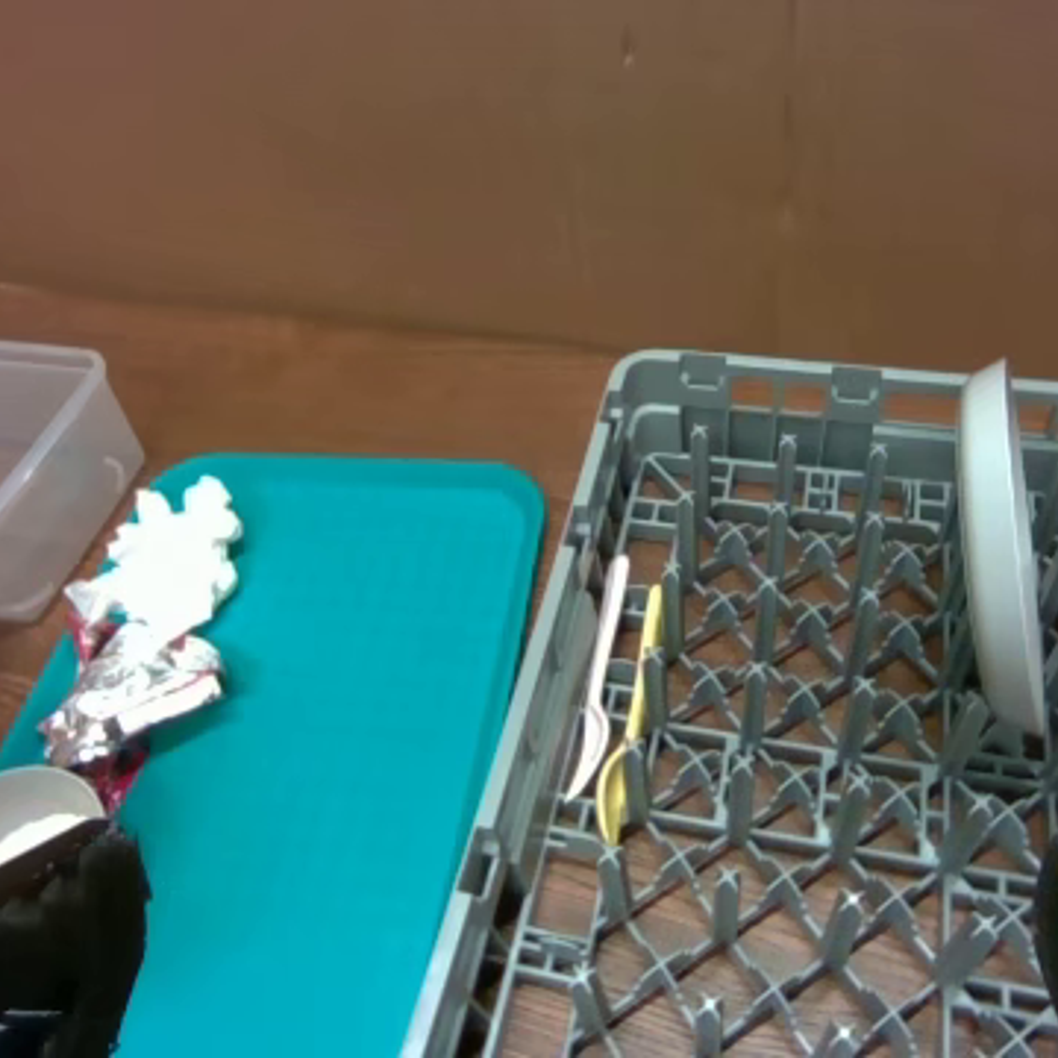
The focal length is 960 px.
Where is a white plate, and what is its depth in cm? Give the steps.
Position in the image: (997, 542)
Opposite edges: (979, 370), (1017, 727)
Span in pixels = √((1017 - 979)² + (727 - 370)²) = 359 px
True span ≈ 15.9 cm
Distance = focal length · true span / span in pixels = 960 · 15.9 / 359 = 42.5 cm
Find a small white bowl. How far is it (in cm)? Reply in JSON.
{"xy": [13, 797], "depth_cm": 52.8}
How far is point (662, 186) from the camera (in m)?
0.65
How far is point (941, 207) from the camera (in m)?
0.60
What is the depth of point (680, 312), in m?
0.72
